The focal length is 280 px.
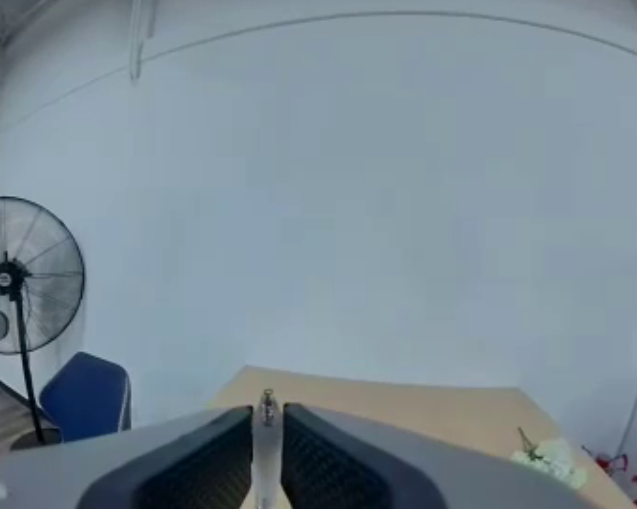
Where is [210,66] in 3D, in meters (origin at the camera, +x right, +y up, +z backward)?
(-0.420, 0.792, -1.012)

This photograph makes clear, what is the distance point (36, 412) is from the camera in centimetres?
92.2

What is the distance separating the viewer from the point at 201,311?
1012 millimetres

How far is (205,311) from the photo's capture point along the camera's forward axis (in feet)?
3.311

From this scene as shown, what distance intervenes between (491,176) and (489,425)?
750 millimetres

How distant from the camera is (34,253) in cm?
94.3

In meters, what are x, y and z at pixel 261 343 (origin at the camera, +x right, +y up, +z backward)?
(-0.202, -0.323, -0.982)

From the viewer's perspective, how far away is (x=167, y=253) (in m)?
1.030

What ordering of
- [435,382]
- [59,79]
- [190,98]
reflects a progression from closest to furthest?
[435,382] < [190,98] < [59,79]

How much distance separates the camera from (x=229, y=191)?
0.996 m

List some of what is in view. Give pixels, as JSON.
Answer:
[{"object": "thin clear pen", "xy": [263, 478]}]

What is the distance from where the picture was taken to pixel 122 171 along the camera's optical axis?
3.488ft

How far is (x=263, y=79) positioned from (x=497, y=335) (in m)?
1.235

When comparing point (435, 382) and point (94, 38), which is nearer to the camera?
point (435, 382)

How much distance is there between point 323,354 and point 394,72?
1.025 m

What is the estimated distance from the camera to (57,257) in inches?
39.64

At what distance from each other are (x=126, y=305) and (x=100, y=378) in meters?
0.448

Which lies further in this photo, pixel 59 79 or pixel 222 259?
pixel 59 79
